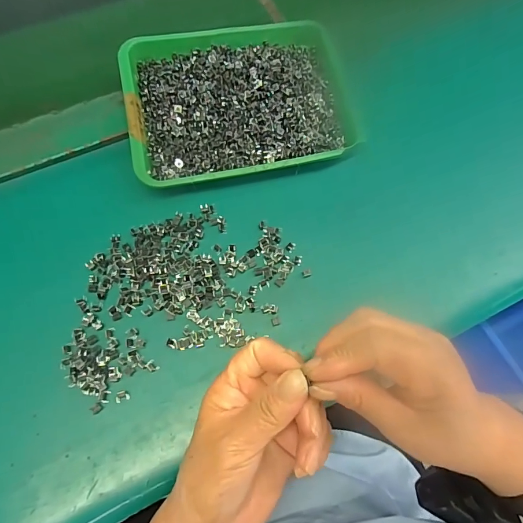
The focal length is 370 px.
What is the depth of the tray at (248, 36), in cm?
36.5
